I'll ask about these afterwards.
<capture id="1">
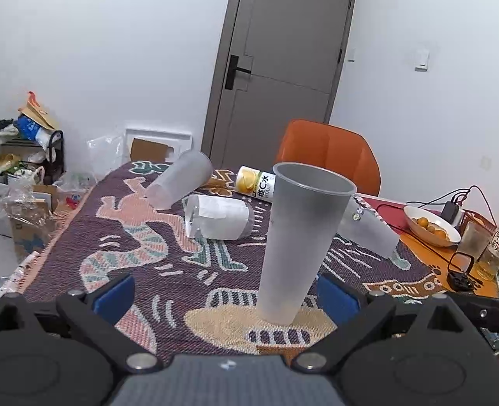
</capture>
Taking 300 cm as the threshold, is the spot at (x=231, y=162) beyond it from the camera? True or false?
False.
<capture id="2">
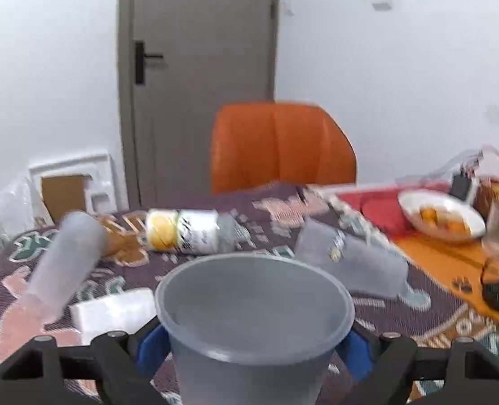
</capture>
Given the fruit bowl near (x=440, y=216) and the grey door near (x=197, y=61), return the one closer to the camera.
The fruit bowl is nearer the lens.
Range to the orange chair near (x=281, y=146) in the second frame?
Maybe 95.2 cm.
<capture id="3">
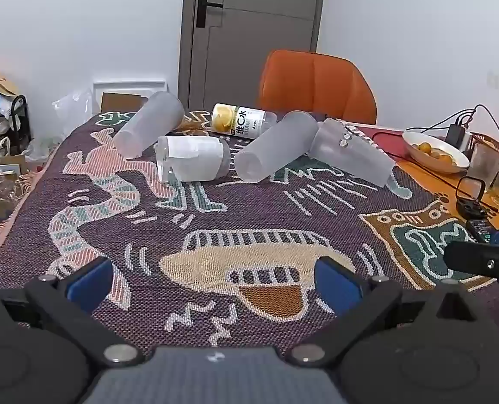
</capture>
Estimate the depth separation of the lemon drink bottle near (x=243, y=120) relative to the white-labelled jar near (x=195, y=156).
Something like 16.1 cm.
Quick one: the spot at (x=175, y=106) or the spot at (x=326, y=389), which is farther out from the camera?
It would be the spot at (x=175, y=106).
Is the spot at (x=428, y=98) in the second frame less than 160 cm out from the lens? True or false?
True.
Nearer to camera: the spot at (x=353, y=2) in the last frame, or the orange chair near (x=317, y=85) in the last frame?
That would be the orange chair near (x=317, y=85) in the last frame.
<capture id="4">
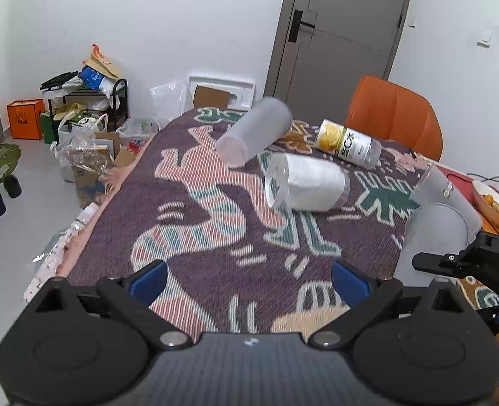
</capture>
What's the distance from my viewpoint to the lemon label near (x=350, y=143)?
Roughly 43.6 cm.
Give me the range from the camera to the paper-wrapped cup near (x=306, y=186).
Around 29.1 cm.
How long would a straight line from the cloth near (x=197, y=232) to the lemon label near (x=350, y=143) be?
My estimate is 31.8 cm.
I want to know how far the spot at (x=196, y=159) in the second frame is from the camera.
178.6 cm from the camera.
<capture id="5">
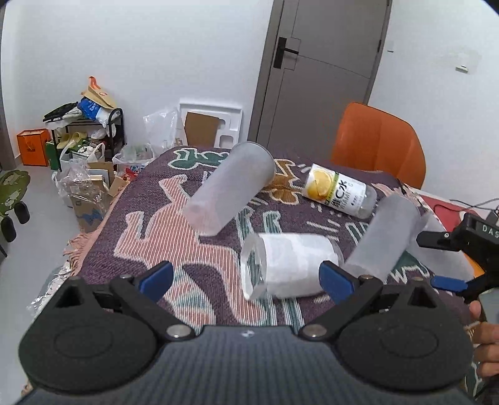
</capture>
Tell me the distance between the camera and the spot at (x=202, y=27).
113.0 cm.
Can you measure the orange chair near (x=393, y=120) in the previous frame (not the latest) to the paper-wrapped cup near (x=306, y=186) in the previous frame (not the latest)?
Roughly 77.1 cm in a straight line.
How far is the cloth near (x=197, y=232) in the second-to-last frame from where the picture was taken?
The cloth near (x=197, y=232) in the second-to-last frame sits about 27.2 cm away.
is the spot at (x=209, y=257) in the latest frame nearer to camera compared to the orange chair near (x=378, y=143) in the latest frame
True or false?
True.
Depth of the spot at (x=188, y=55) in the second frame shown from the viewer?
The depth is 155.9 cm.
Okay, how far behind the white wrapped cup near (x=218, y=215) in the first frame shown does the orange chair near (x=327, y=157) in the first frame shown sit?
About 66.0 cm further away.
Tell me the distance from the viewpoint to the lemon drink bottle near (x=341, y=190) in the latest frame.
Maybe 34.5 cm.
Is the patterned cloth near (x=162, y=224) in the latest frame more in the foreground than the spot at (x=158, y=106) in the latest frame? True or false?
True.
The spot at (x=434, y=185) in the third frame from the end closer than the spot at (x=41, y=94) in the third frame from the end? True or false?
True.
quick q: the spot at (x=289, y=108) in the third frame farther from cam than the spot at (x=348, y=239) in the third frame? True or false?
True.
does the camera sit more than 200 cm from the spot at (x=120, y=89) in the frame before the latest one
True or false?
False.
